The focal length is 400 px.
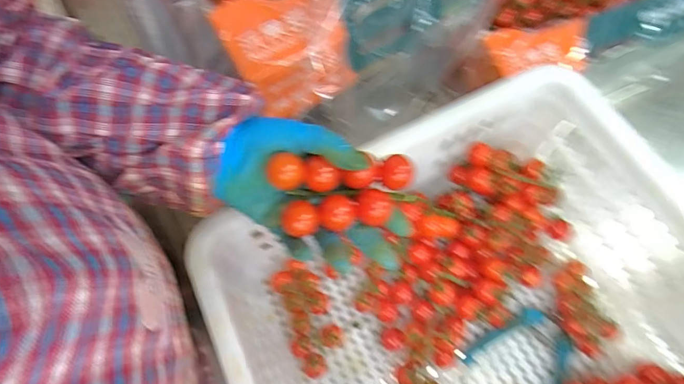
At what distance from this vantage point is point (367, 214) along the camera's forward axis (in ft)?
0.931

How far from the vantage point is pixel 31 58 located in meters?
0.265

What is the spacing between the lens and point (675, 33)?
0.503 metres

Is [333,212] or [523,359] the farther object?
[523,359]

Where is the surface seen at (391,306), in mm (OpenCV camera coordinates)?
(54, 127, 449)

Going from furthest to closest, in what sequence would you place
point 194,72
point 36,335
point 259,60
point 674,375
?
1. point 674,375
2. point 259,60
3. point 194,72
4. point 36,335

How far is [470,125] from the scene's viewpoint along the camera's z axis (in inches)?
16.13

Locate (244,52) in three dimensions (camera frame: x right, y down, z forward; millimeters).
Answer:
(-84, -121, 351)

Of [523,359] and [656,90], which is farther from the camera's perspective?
[656,90]

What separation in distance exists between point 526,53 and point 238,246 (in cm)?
40.5

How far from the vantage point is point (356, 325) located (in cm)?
46.1

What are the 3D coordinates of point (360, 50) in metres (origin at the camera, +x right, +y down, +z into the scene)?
(0.018, -0.138, 0.394)

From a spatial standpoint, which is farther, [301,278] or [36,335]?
[301,278]

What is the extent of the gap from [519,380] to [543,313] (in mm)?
78

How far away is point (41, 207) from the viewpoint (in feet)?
0.561

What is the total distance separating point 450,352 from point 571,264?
0.169 m

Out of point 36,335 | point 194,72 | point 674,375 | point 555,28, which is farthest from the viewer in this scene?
point 555,28

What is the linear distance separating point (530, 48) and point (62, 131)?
1.605 ft

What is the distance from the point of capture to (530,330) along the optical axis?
1.472ft

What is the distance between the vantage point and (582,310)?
437 millimetres

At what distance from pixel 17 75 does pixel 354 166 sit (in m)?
0.221

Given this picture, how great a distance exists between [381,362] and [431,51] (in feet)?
1.145

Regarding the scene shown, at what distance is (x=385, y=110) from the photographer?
47.1 centimetres
